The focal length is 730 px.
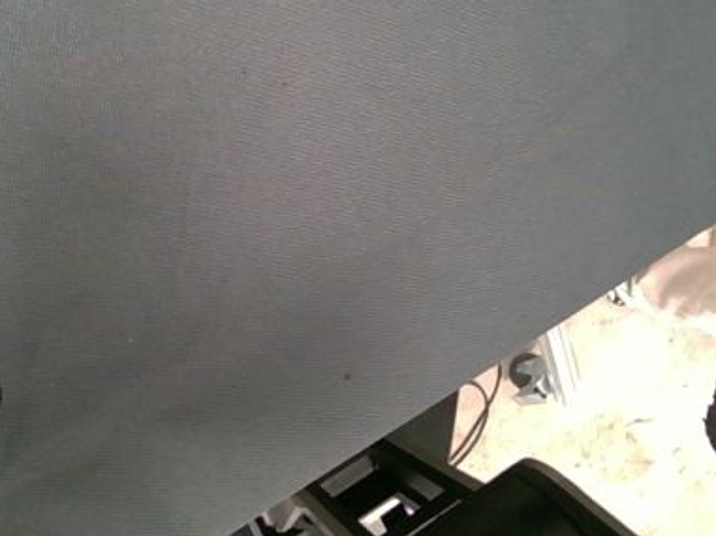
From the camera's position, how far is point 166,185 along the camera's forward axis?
185 millimetres

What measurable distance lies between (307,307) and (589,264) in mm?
110

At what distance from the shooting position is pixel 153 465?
20.5cm

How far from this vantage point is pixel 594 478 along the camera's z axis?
1571 millimetres

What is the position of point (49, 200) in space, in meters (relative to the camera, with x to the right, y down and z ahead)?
(-0.075, -0.016, 0.172)

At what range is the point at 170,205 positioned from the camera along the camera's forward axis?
0.615 ft

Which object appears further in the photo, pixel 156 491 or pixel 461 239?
pixel 461 239

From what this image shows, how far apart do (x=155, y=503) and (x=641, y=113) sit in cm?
20.5

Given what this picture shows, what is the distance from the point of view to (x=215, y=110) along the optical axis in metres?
0.187

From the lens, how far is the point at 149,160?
182mm

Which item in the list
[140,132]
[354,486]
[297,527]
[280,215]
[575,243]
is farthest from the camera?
[297,527]

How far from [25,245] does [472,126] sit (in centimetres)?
13.5

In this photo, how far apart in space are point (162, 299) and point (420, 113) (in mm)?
92

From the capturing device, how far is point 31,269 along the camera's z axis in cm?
17.4

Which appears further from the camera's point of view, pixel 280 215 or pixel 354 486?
pixel 354 486

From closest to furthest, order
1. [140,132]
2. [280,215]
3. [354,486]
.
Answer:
[140,132]
[280,215]
[354,486]

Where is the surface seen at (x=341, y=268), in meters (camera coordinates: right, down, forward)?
(-0.005, 0.000, 0.218)

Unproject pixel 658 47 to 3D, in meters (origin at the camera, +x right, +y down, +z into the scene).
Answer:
(0.104, -0.076, 0.257)

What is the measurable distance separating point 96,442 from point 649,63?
21.7 cm

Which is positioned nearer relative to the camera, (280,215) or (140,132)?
(140,132)

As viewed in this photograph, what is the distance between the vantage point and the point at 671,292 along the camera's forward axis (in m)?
1.344

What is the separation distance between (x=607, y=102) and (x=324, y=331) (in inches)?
4.92

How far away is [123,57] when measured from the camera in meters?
0.172
